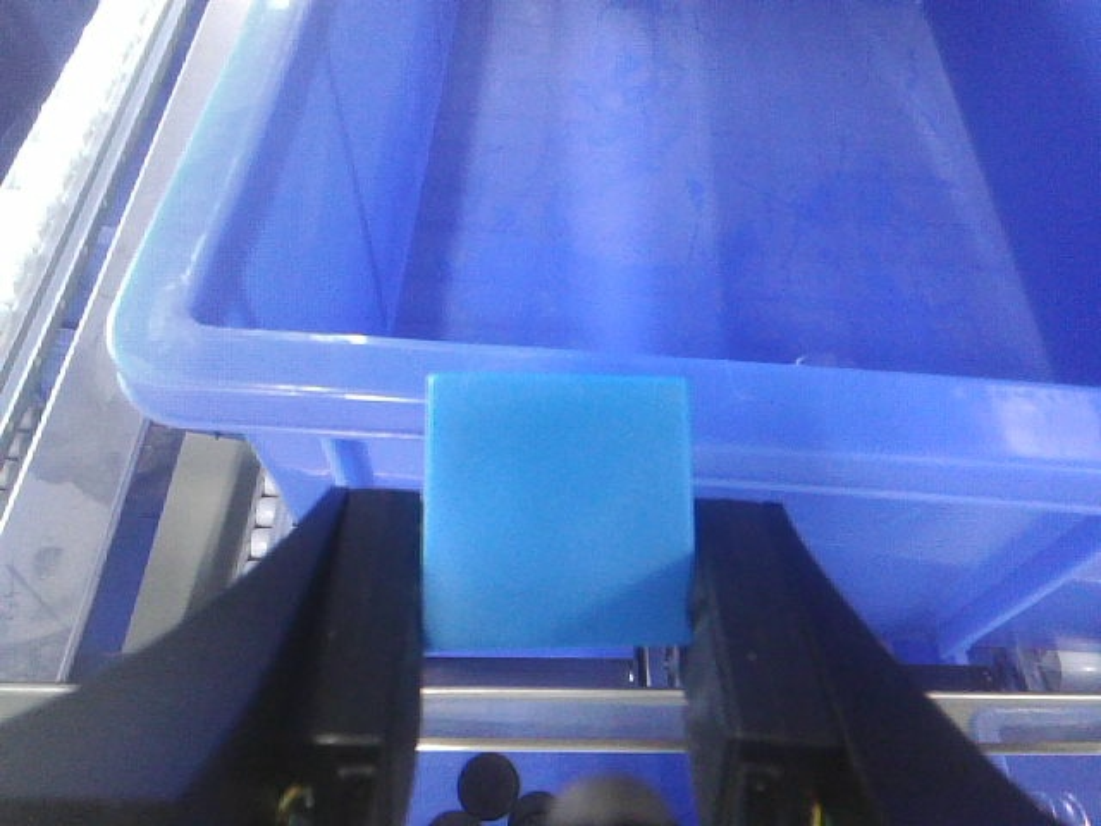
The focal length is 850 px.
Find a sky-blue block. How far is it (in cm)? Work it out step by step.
Position in the image: (558, 508)
Edges: (558, 376), (558, 654)
Size in the image = 654 - 376 = 278 px
True size: about 3.5 cm
Distance = focal length * true size / size in the image = 850 * 3.5 / 278 = 10.7 cm
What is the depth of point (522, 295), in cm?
40.7
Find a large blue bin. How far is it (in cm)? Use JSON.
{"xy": [723, 413], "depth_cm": 17.6}
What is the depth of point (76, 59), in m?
0.48
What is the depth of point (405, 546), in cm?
10.4
